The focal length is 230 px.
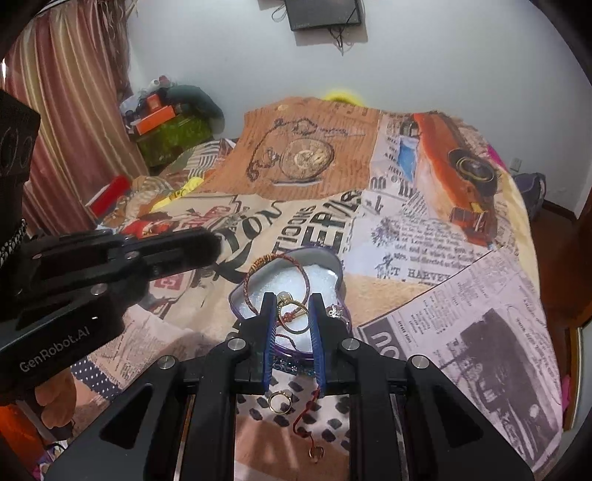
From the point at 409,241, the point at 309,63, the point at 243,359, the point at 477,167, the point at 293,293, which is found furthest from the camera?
the point at 309,63

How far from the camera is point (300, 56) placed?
1.004 m

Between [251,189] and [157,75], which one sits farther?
[157,75]

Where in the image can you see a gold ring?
(295, 315)

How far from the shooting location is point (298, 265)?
0.668 ft

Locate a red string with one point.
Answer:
(296,426)

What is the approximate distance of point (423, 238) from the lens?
223mm

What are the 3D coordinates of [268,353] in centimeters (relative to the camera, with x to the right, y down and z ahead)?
(-0.8, 4.1, 7.9)

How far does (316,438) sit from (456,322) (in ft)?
0.500

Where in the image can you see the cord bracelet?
(281, 262)

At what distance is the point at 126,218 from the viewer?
74.5 cm

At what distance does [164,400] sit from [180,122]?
1.697 metres

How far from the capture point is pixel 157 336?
20.5cm

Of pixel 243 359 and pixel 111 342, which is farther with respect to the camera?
pixel 111 342

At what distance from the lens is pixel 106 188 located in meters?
0.906

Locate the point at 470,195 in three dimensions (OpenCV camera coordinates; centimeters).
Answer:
(41.4, -11.2, 38.7)

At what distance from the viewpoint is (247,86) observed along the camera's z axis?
1.262 meters

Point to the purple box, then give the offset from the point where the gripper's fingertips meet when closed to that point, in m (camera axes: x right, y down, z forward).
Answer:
(333, 265), offset (0.038, -0.019, 0.069)

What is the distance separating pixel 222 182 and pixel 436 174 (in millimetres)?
513

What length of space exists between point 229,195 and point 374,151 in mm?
339

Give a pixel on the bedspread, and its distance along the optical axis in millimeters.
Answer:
[425, 266], 202 millimeters

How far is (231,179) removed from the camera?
0.537 meters
